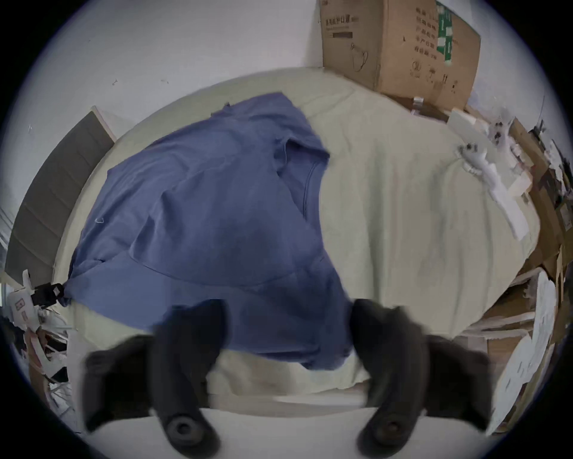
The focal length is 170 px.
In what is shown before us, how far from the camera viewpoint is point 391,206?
16.6 centimetres

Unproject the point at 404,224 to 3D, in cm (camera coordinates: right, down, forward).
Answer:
(12.6, -0.5, 15.4)

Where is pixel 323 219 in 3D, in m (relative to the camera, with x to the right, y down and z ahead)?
(0.037, -0.010, 0.168)

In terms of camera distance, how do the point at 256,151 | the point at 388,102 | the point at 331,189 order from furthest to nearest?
the point at 388,102, the point at 256,151, the point at 331,189

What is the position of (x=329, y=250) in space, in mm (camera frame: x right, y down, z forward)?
(39, 19, 151)

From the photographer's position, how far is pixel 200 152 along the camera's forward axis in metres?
0.254

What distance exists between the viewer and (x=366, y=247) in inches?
5.76

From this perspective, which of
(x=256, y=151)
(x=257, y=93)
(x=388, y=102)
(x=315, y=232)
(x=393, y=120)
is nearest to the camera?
(x=315, y=232)

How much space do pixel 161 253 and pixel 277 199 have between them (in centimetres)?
18.7

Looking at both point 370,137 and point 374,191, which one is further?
point 370,137

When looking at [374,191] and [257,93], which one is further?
[257,93]

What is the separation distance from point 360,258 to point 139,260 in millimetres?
311

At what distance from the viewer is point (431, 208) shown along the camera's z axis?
0.160 meters

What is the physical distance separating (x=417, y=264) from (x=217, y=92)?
2.728 ft

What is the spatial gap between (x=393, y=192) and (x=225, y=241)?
21.6cm

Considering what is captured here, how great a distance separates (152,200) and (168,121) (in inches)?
17.85

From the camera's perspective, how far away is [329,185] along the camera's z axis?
0.190 m

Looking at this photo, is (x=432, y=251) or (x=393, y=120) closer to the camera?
(x=432, y=251)

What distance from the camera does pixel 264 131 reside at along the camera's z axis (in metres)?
0.251

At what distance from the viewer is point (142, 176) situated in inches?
10.73

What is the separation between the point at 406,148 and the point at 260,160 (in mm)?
241

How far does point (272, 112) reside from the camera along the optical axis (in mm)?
273

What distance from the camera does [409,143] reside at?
22.5 centimetres
